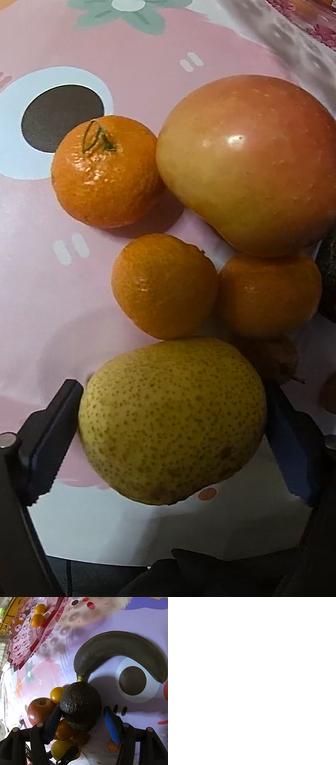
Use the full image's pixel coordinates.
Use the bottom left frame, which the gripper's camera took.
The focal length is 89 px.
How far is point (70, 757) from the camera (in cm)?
11.5
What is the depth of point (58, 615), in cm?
9.5
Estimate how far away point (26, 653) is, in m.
0.172
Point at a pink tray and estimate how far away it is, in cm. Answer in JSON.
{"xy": [24, 635], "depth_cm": 19.7}
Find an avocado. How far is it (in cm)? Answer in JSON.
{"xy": [80, 706], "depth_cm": 9.5}
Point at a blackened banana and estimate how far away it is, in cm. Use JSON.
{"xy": [122, 650], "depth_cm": 8.5}
